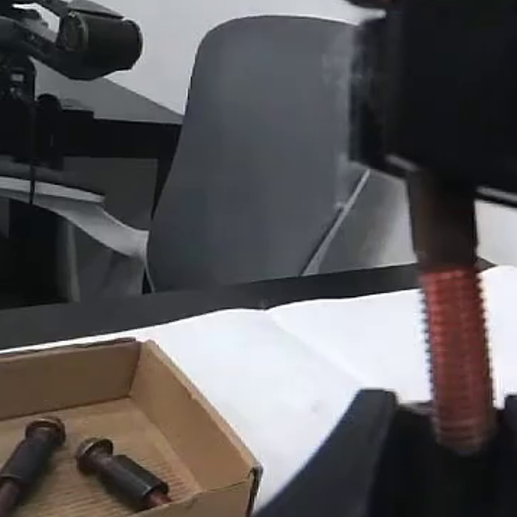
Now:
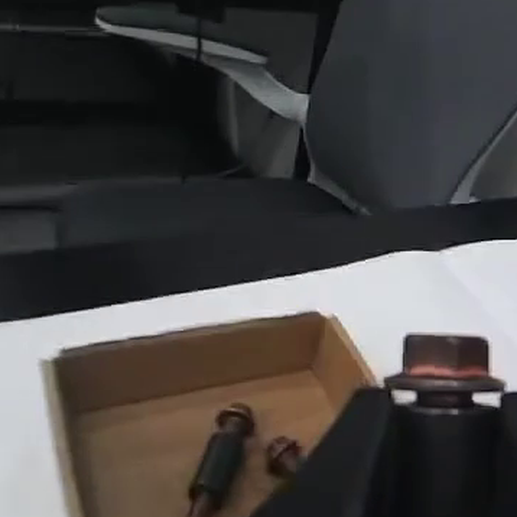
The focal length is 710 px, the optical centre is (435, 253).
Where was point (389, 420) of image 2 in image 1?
on the gripper
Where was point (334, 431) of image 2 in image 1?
on the gripper
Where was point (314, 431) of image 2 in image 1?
[133, 452]
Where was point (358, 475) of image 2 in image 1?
on the gripper
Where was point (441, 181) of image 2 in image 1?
[271, 260]
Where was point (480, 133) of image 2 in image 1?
[306, 213]
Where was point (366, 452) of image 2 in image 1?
on the gripper
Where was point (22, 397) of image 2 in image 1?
out of view
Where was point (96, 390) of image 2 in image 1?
out of view
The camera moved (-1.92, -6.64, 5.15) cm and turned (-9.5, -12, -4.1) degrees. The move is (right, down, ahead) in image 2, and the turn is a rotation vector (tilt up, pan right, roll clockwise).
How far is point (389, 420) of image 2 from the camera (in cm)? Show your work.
Same point in image 1: it moves with the camera, so can't triangulate
Estimated depth ≈ 10.5 cm
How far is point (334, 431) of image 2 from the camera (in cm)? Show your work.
Same point in image 1: it moves with the camera, so can't triangulate
Estimated depth ≈ 9.9 cm
